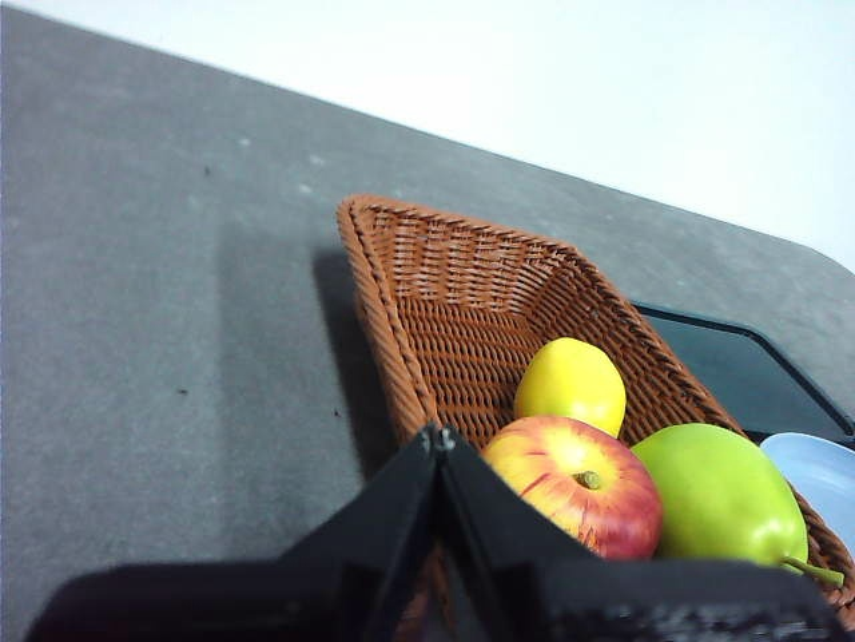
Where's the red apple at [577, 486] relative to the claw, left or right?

Should be right.

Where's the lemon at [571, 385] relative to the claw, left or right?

Should be right.

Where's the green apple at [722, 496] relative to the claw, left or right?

Should be right.

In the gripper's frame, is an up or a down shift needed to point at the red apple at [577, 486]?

Shift down.

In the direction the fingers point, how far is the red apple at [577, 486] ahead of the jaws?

The red apple at [577, 486] is 7.6 centimeters ahead.

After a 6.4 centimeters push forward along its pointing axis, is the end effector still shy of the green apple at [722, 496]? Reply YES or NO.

YES.

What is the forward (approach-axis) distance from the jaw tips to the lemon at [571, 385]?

16.2 centimeters ahead.

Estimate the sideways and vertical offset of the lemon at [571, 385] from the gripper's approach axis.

It's 6.4 centimeters to the right and 6.2 centimeters down.

